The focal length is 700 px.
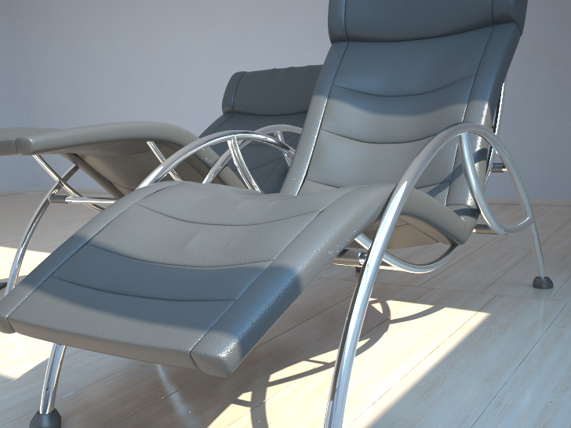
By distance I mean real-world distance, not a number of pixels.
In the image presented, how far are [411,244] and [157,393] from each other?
0.83 m

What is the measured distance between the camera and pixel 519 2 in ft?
7.66

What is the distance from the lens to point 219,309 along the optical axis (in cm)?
122

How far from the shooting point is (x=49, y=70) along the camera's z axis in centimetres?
715

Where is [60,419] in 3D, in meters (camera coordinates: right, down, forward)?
(-0.54, 0.49, 1.67)

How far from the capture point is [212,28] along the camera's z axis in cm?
597

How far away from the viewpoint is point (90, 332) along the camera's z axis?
128cm

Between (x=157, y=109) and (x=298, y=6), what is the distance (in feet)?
5.72

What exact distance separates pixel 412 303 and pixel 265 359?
2.38 ft

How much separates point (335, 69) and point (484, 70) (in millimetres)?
580

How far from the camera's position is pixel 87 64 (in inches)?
270

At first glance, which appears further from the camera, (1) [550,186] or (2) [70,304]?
(1) [550,186]

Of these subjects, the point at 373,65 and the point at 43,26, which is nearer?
the point at 373,65

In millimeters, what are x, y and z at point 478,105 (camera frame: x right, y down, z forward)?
(606, -342, 2187)

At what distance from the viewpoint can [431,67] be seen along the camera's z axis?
95.1 inches

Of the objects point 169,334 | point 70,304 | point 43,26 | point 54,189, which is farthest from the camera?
point 43,26

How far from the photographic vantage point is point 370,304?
257 cm

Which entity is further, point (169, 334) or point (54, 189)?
point (54, 189)

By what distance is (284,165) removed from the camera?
3.03 m

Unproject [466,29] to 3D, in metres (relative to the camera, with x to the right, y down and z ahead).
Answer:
(0.63, -0.65, 2.43)

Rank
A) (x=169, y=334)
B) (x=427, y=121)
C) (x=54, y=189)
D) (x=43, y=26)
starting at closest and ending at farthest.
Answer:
1. (x=169, y=334)
2. (x=427, y=121)
3. (x=54, y=189)
4. (x=43, y=26)

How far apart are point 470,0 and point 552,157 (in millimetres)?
2536

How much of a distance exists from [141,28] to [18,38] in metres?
1.78
